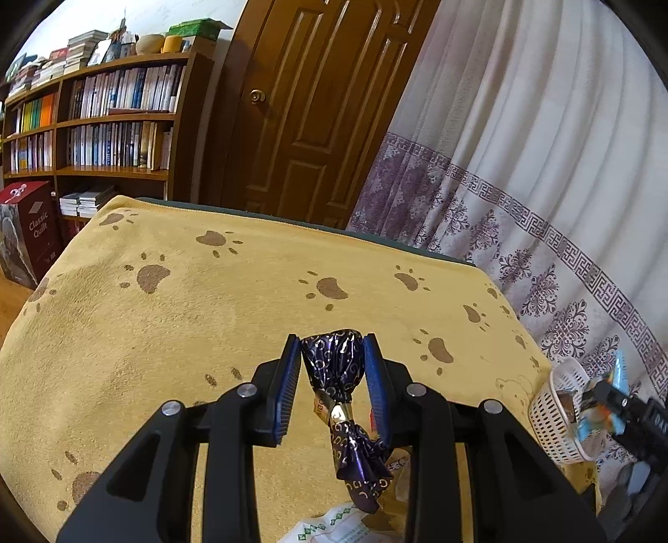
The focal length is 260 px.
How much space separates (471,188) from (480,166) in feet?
0.228

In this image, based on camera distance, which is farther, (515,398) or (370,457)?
(515,398)

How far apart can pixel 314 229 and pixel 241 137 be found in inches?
35.97

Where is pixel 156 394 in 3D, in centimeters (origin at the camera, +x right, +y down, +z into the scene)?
(-14.2, 9.6, 15.6)

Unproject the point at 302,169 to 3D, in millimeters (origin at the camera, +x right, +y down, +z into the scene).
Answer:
(-142, -515, 1175)

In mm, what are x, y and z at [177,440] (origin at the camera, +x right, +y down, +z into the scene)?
(-44, 47, 52)

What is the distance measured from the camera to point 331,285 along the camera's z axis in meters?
0.346

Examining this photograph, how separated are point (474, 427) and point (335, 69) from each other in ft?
4.193

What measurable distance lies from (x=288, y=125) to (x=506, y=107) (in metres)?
0.912

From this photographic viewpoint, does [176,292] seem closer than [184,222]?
Yes

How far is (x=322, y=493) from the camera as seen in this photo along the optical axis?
0.474 ft

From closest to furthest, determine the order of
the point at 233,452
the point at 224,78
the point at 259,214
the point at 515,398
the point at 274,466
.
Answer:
the point at 233,452 → the point at 274,466 → the point at 515,398 → the point at 259,214 → the point at 224,78

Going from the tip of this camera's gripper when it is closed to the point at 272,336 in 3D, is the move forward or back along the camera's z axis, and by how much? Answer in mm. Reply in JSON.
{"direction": "forward", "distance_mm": 120}

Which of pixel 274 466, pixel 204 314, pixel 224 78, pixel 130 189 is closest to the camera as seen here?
pixel 274 466

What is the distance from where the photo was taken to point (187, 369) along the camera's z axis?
0.612ft

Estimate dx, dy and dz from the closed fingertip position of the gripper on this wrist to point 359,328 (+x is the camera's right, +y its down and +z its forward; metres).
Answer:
(0.033, 0.028, 0.169)

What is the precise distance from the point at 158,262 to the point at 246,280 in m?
0.112

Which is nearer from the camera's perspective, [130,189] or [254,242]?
[254,242]

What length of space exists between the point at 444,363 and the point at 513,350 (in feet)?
0.617

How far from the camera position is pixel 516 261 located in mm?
512

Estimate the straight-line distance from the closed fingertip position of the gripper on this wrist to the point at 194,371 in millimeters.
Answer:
140

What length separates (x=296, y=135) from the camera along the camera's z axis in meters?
1.067

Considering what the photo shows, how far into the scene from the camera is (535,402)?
240 mm

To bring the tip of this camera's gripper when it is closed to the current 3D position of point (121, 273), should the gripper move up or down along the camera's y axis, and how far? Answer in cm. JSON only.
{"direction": "up", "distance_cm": 3.7}

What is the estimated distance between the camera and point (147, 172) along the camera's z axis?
2.743 feet

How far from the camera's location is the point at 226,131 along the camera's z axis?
0.997m

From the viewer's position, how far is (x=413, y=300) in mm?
378
